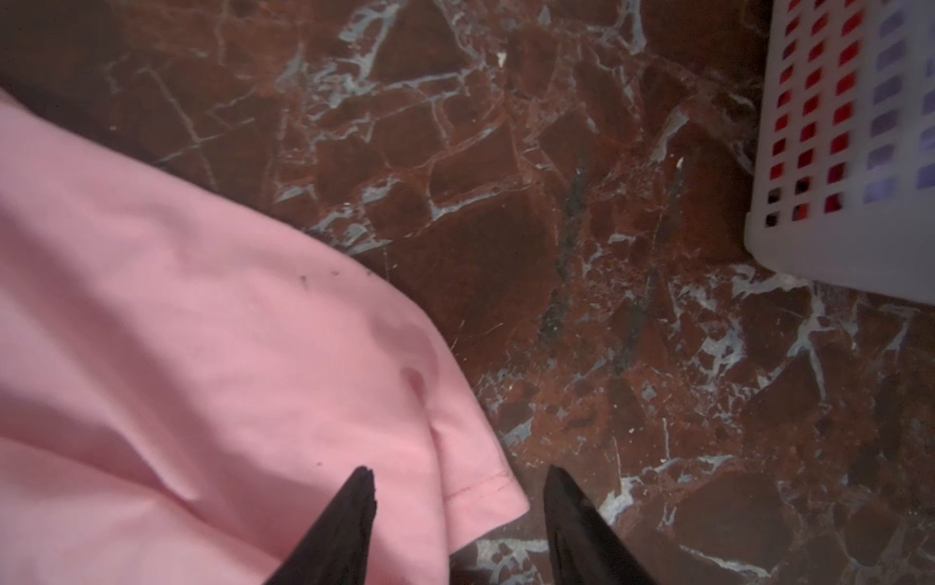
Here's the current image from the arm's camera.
(1) What advance is still needed to bring the fingertips level with the white slotted basket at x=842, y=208?
Solution: 5.7 cm.
(2) quick one: wrist camera frame, up or down for the fingers to point at the white slotted basket
Solution: Up.
(3) Relative to the gripper's current aim, how far over and up or down is the pink cloth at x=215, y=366?
Solution: Left 9.9 cm; up 0.0 cm.
(4) Does reaching the white slotted basket mean moving the hand left or right?
Solution: Right.
(5) Estimate how much forward motion is left before the fingertips come level with the pink cloth.
Solution: 5.0 cm.
